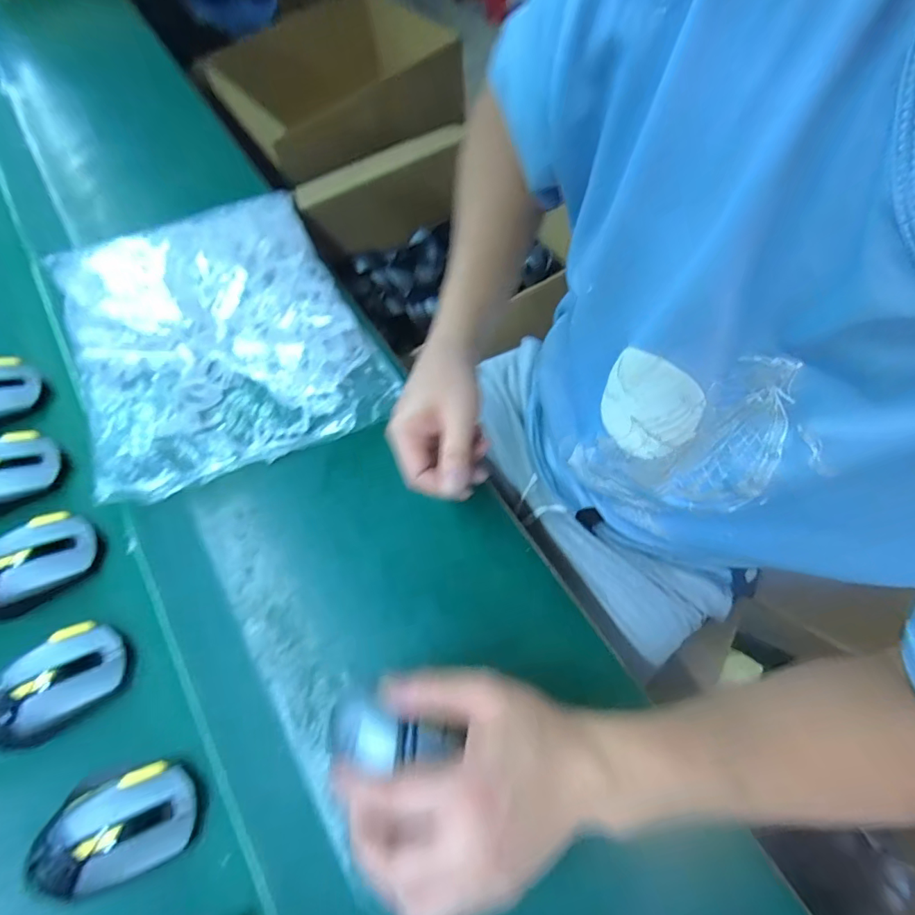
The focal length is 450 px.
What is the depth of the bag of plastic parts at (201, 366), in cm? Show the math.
Opposite edges: (94, 465), (402, 377)
Real size ≈ 34.8 cm
Size in the image = √((402 - 94)² + (465 - 377)²) = 320 px
Distance = focal length · real size / size in the image = 450 · 34.8 / 320 = 48.9 cm
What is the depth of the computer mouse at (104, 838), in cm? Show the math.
Opposite edges: (26, 870), (202, 793)
Real size ≈ 13.7 cm
Size in the image = √((202 - 26)² + (870 - 793)²) = 192 px
Distance = focal length · real size / size in the image = 450 · 13.7 / 192 = 32.1 cm
